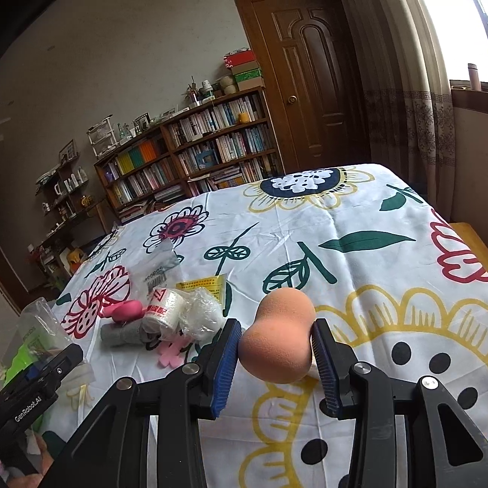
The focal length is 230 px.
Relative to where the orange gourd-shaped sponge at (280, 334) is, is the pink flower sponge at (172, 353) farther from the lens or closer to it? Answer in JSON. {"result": "farther"}
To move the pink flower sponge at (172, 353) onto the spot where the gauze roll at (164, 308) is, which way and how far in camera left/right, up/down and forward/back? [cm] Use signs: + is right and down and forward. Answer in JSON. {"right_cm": -0.5, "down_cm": -4.4, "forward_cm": 0.3}
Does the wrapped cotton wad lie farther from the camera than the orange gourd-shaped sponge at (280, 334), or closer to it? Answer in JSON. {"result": "farther"}
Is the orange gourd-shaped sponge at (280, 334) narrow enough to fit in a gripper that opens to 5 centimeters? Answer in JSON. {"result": true}
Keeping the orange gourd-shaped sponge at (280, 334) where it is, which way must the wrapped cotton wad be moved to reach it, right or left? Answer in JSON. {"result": "right"}
